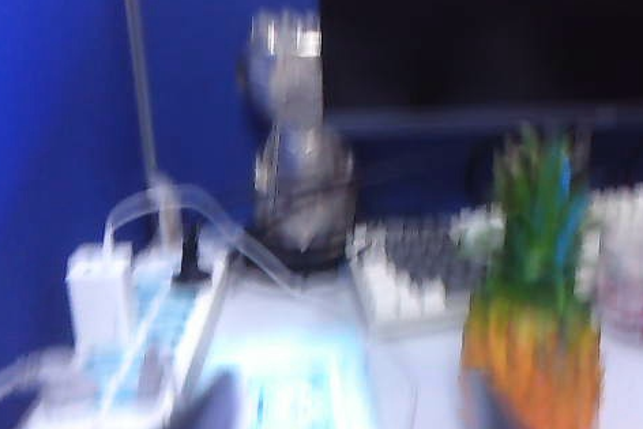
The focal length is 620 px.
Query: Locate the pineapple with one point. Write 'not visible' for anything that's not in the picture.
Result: 536,357
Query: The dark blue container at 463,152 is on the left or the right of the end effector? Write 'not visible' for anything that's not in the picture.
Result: not visible
